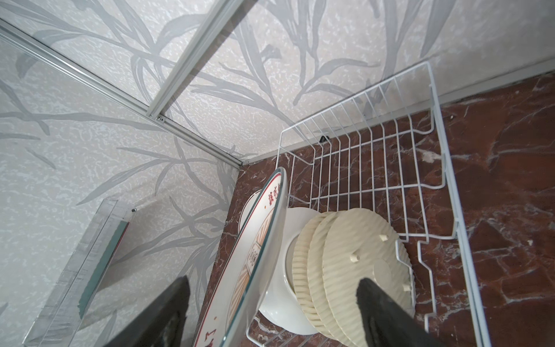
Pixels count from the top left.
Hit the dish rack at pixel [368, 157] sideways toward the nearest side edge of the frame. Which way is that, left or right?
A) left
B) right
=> B)
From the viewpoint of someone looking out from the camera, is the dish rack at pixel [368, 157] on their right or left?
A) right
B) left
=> A)
